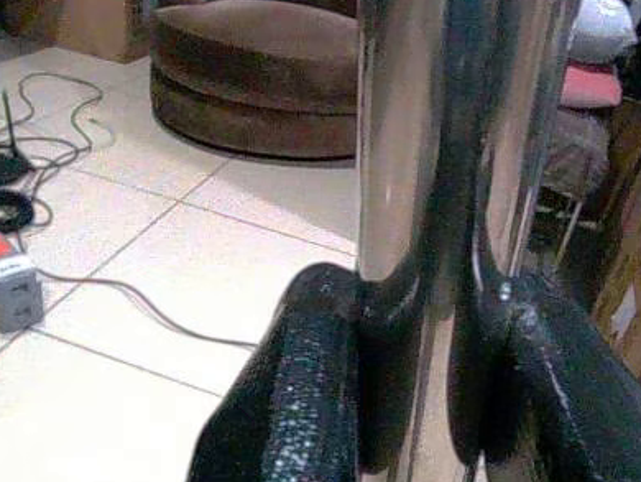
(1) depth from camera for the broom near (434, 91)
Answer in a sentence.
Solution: From the viewpoint of this photo, the broom near (434, 91) is 70 mm away.
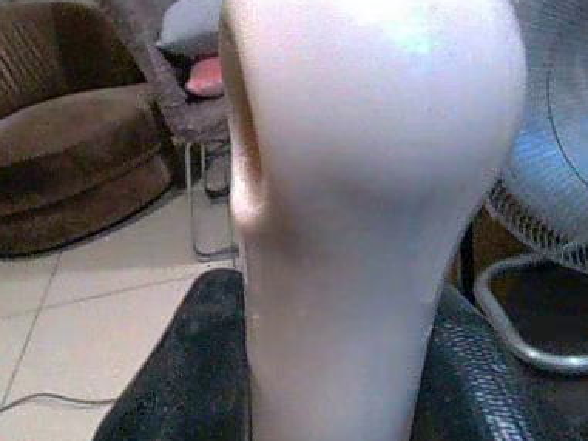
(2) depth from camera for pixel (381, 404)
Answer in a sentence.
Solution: From the viewpoint of this photo, pixel (381, 404) is 66 mm away.
